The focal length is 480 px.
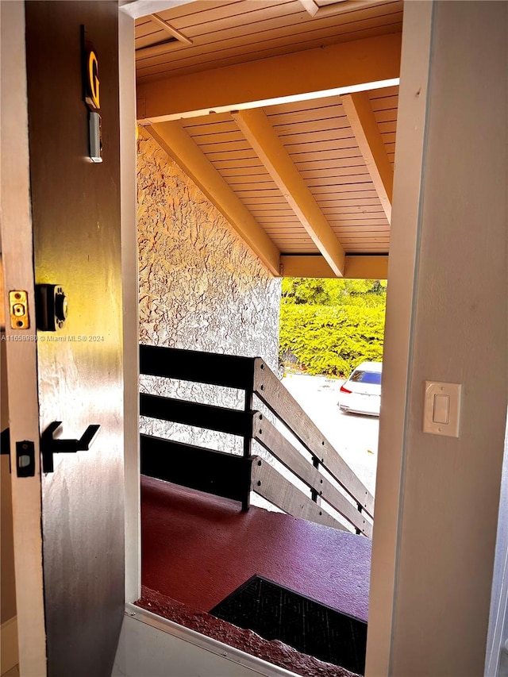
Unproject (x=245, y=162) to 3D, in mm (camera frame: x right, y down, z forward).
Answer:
(-62, -1318, 3553)

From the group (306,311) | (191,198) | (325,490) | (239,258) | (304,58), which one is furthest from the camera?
(306,311)

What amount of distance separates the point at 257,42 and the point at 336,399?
305 inches

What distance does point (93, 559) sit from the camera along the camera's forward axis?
1268 mm

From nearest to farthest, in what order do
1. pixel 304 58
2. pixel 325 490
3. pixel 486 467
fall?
pixel 486 467 < pixel 304 58 < pixel 325 490

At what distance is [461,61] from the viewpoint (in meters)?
0.97

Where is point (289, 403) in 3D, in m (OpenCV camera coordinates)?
(0.20, 0.36, 2.64)

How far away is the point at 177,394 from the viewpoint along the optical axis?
3.95 meters

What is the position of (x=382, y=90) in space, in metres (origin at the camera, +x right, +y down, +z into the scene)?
(0.69, -1.34, 2.57)

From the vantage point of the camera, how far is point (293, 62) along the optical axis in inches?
94.7

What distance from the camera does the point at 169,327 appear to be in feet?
12.4

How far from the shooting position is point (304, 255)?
478cm

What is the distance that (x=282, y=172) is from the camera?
10.8 feet

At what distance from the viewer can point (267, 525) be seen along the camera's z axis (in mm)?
2396

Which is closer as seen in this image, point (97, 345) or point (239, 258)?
point (97, 345)

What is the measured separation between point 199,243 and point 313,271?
124cm

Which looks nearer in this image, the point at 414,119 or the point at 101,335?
the point at 414,119

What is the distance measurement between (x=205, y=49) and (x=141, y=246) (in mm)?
1385

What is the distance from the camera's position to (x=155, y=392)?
363cm

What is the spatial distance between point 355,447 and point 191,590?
5421mm

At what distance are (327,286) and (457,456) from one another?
996 centimetres

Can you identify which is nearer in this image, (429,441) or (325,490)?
(429,441)

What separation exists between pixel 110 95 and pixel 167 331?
8.41 feet
